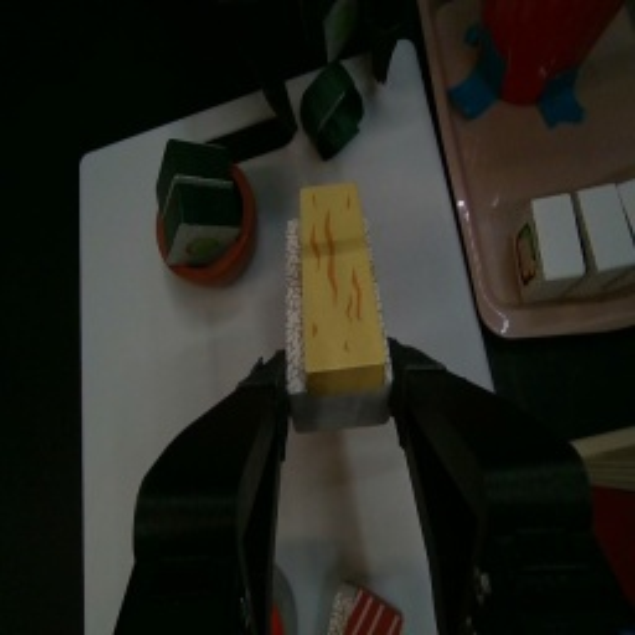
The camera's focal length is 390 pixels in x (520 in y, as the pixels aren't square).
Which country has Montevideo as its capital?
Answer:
Uruguay
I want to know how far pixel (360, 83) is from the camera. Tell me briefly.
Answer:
The depth of pixel (360, 83) is 249 mm.
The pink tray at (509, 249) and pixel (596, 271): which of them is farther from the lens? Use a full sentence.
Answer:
Of the pink tray at (509, 249) and pixel (596, 271), the one farther from the camera is the pink tray at (509, 249).
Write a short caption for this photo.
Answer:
Robot gripper with a toy egg sushi piece over a white board
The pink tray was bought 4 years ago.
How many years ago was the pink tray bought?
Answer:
4 years
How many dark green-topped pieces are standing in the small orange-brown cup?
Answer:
Two
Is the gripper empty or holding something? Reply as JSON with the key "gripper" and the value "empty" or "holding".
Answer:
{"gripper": "holding"}
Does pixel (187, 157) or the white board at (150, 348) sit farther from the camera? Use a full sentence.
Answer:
In terms of distance to the camera, between pixel (187, 157) and the white board at (150, 348) the larger belongs to the white board at (150, 348).
